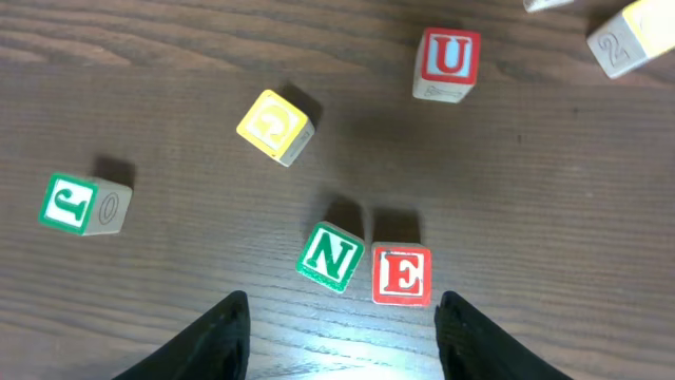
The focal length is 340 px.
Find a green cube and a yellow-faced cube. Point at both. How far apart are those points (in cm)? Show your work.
Green cube: at (329, 260), depth ~ 18.3 cm
Yellow-faced cube: at (275, 127), depth ~ 18.9 cm
Difference across the image ~ 7.8 cm
Depth difference = 18.9 - 18.3 = 0.6 cm
Straight-line distance = sqrt(difference across the image**2 + depth difference**2) = sqrt(7.8**2 + 0.6**2) = 7.8 cm
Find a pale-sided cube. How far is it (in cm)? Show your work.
Pixel: (85, 205)
Opposite edges: (77, 233), (93, 178)
Apparent size = sqrt((93 - 77)**2 + (233 - 178)**2) = 57 px
Actual size ~ 3.2 cm
Depth = focal length * actual size / apparent size = 340 * 3.2 / 57 = 19.1 cm
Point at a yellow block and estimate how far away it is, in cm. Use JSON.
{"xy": [655, 20], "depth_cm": 17.8}
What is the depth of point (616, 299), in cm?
20.1
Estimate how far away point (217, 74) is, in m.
0.225
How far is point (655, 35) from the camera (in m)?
0.179
